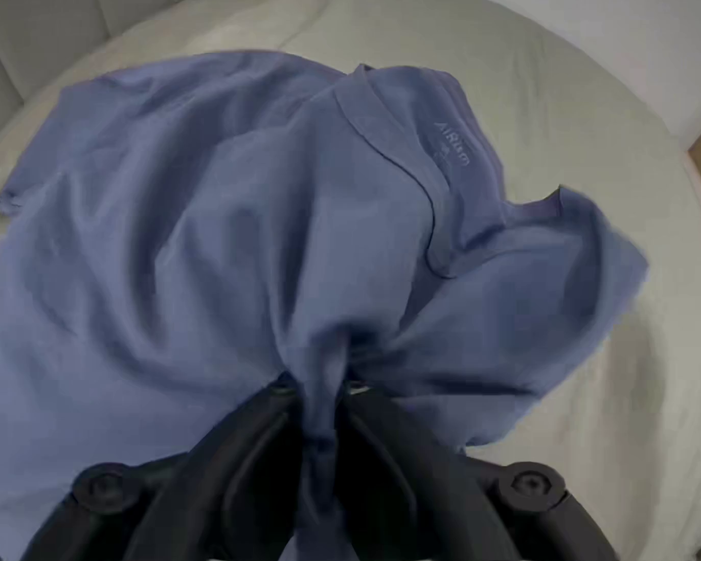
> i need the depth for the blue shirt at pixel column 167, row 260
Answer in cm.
11.9 centimetres
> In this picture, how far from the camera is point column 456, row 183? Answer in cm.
13.3 centimetres
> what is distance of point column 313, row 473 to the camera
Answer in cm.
9.1 centimetres
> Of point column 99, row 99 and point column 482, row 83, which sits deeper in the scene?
point column 482, row 83
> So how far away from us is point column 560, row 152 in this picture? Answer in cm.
19.7 centimetres
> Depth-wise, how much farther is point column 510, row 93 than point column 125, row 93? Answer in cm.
6.8 centimetres
